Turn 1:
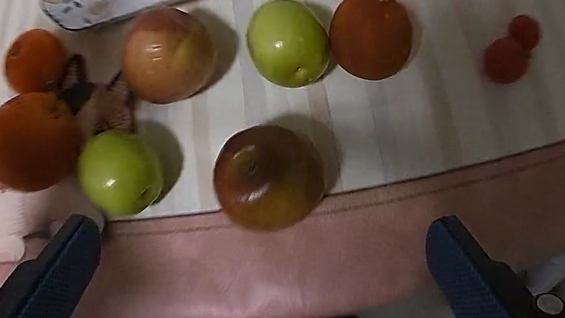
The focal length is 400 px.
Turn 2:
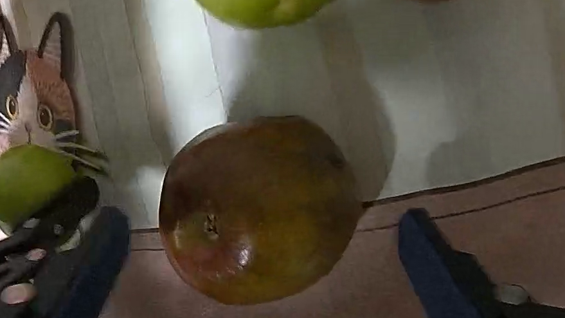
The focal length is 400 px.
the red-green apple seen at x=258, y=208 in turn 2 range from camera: 10.5 centimetres
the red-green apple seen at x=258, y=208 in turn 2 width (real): 6.6 centimetres
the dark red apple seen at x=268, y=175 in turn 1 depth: 20.8 centimetres
